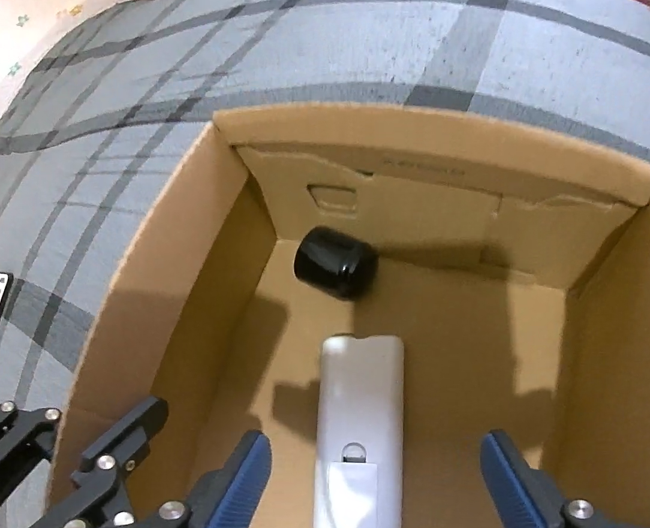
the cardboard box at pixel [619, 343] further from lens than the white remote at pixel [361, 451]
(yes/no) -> no
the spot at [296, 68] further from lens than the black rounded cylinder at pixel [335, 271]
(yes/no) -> yes
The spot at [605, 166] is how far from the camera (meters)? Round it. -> ~0.11 meters
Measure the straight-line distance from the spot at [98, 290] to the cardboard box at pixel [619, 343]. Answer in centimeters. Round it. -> ~39 centimeters
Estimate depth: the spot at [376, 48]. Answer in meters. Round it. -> ~0.38 meters
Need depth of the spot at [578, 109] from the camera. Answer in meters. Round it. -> ~0.27 meters
